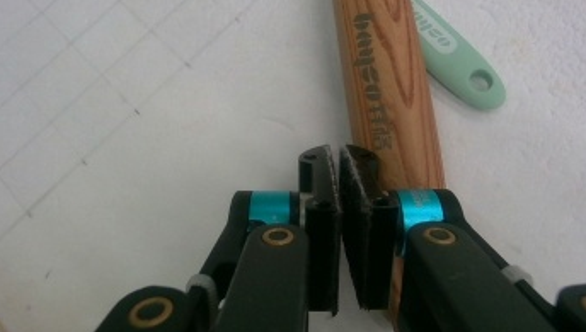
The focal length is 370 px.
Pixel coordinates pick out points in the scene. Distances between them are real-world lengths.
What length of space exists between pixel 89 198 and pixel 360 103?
9.1 centimetres

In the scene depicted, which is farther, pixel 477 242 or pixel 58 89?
pixel 58 89

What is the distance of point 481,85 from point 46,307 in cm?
15.1

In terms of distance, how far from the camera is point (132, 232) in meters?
0.117

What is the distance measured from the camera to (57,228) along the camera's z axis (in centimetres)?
11.9

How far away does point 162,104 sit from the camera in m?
0.126

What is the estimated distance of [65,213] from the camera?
0.120 metres

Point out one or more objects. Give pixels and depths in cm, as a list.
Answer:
- whisk handle (377,68): 10.1 cm

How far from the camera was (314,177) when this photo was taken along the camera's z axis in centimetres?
8.5

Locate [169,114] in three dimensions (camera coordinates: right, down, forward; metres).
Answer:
(-0.042, -0.017, 0.125)

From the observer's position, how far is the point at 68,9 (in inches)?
5.49

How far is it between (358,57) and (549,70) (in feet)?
0.210

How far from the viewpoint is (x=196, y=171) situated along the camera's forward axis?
119mm

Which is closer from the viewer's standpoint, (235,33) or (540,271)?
(540,271)

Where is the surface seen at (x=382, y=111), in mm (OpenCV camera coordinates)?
(24, -15, 100)

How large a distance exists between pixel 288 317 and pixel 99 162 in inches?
3.88

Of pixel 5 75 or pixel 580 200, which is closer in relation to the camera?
pixel 580 200

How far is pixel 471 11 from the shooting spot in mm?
123
